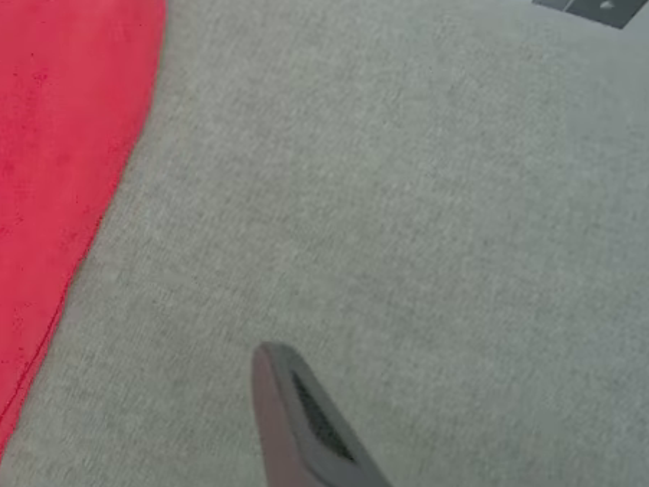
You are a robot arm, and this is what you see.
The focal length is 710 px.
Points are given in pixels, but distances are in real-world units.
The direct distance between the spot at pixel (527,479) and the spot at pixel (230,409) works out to 9.7cm.
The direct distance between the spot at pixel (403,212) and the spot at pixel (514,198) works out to 4.6cm.
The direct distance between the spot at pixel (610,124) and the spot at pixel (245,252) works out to 17.0cm.
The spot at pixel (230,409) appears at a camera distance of 23.6cm.
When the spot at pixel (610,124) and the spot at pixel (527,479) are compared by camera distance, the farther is the spot at pixel (610,124).
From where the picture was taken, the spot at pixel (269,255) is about 26.2cm away.
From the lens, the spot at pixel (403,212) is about 28.7cm away.
